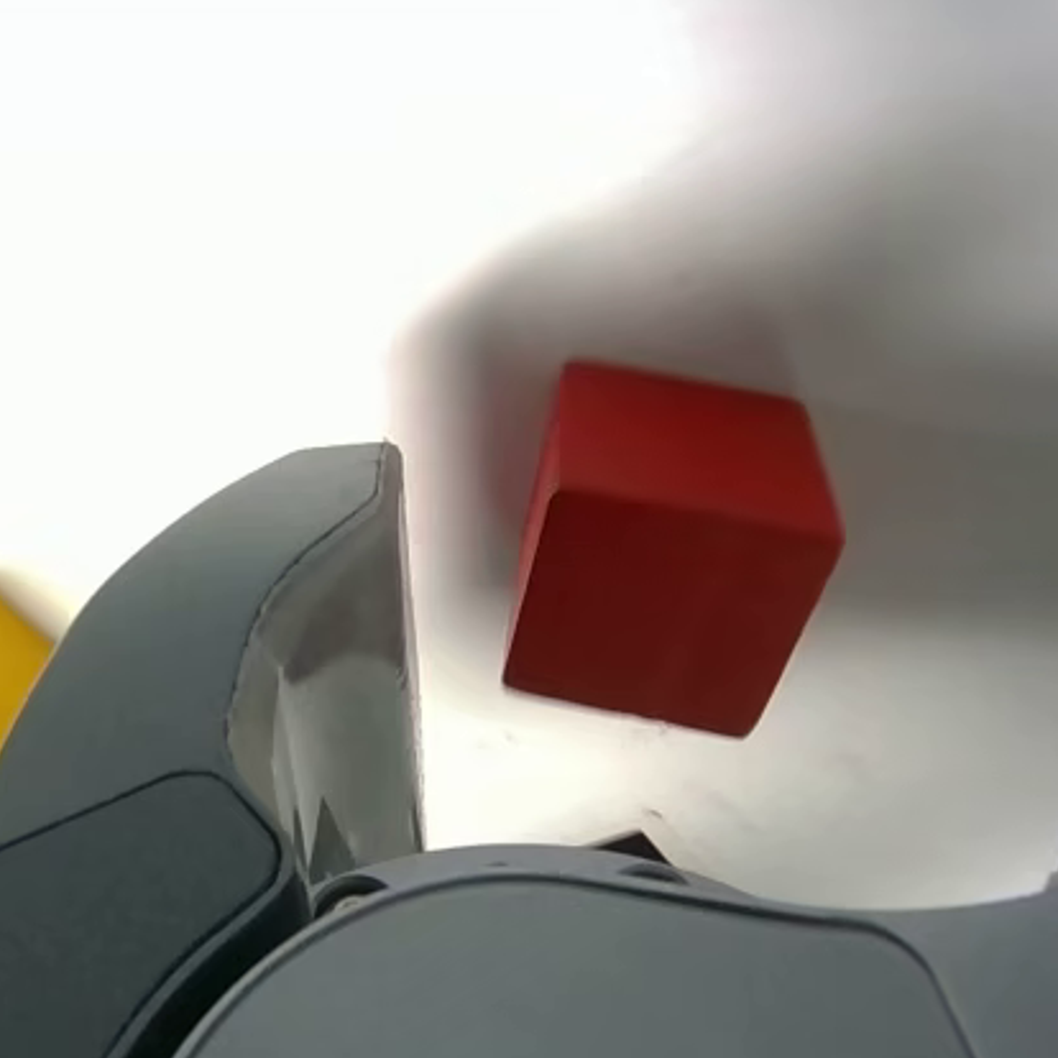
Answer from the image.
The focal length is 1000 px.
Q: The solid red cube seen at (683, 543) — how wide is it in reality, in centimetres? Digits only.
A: 4.1
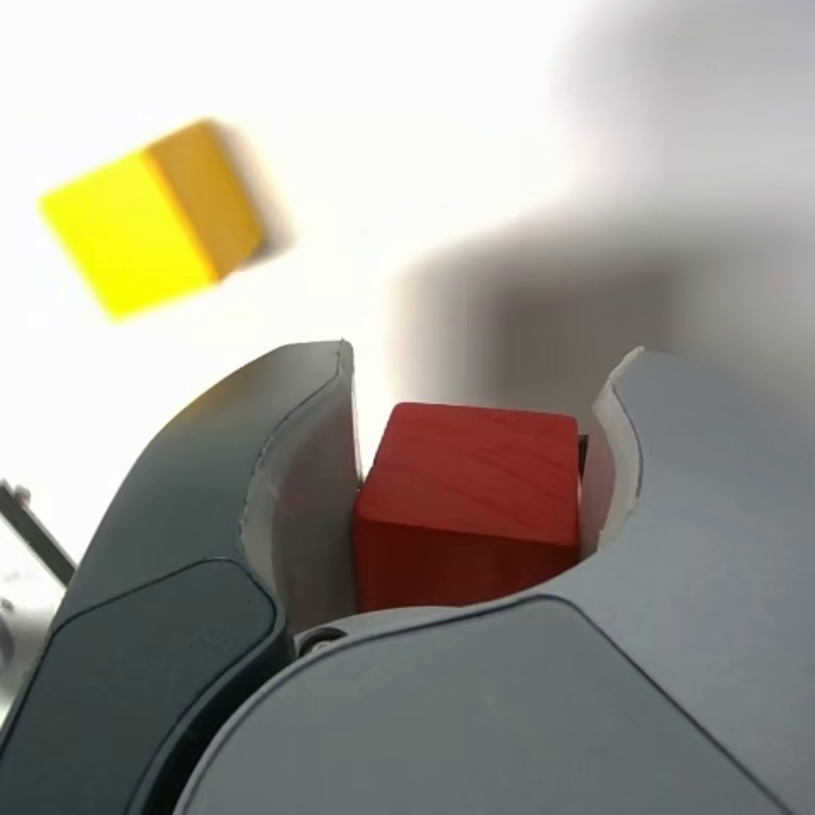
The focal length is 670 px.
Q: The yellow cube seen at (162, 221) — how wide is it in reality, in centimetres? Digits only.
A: 3.7
